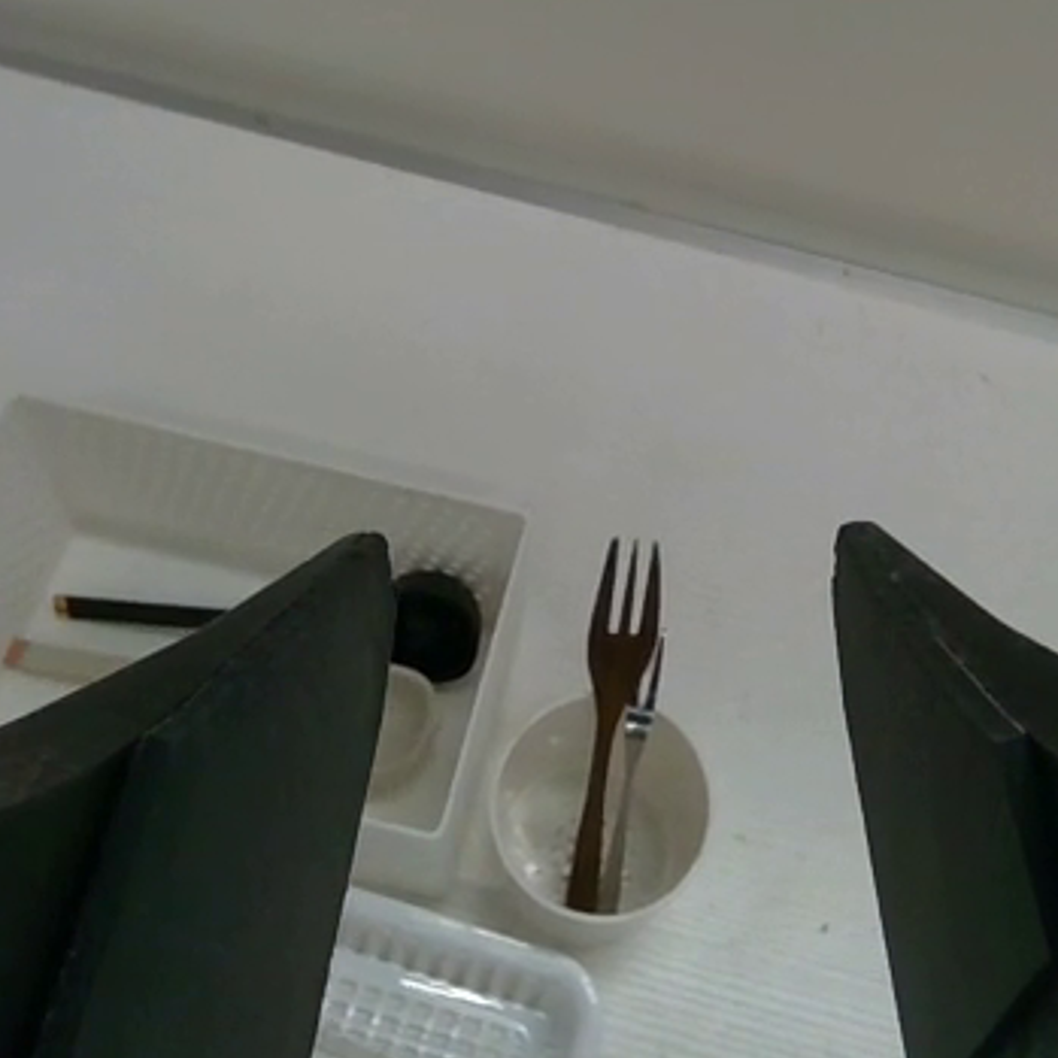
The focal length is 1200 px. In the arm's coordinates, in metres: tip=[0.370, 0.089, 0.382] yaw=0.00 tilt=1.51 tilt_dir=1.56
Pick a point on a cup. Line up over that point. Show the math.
Cup: pixel (674, 841)
Spot straight below the gripper: (523, 1026)
Offset right in the image: about 0.048 m
Offset up in the image: about 0.052 m
Image right, in the arm's axes = (cos(yaw), sin(yaw)) = (cos(0.00), sin(0.00)) = (1.000, 0.000)
Image up, in the arm's axes = (-sin(yaw), cos(yaw)) = (0.000, 1.000)
Move = offset right * image right + offset up * image up = 0.048 * (1.000, 0.000) + 0.052 * (0.000, 1.000) = (0.048, 0.052) m
Goal = tip + move = (0.370, 0.089) + (0.048, 0.052) = (0.418, 0.141) m
Length of the move = sqrt(0.048^2 + 0.052^2) = 0.071 m
Lined up already (within 0.02 m)? 0.071 >= 0.02, so no
